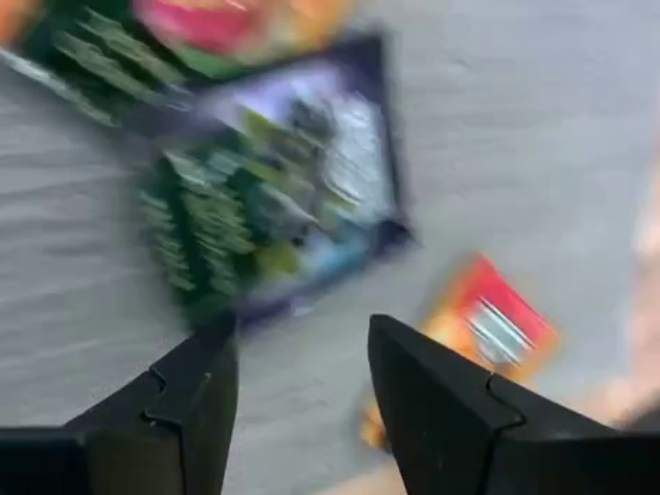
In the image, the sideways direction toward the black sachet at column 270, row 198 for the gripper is left.
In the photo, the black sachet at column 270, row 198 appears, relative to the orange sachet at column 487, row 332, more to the left.
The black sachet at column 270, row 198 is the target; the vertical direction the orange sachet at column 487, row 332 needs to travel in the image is up.
